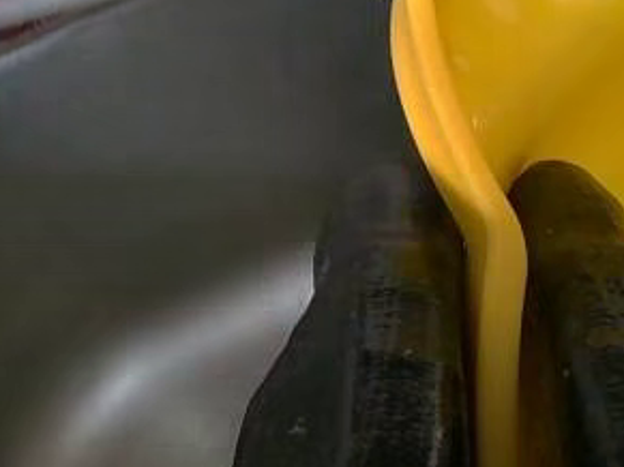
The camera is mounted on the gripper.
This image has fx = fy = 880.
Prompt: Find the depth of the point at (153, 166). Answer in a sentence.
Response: The estimated depth of the point at (153, 166) from the camera is 28.5 centimetres.

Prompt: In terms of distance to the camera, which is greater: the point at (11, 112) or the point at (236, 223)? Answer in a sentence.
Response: In terms of distance to the camera, between the point at (11, 112) and the point at (236, 223) the larger belongs to the point at (236, 223).

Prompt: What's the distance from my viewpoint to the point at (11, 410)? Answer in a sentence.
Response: From the lens, the point at (11, 410) is about 30.5 centimetres away.

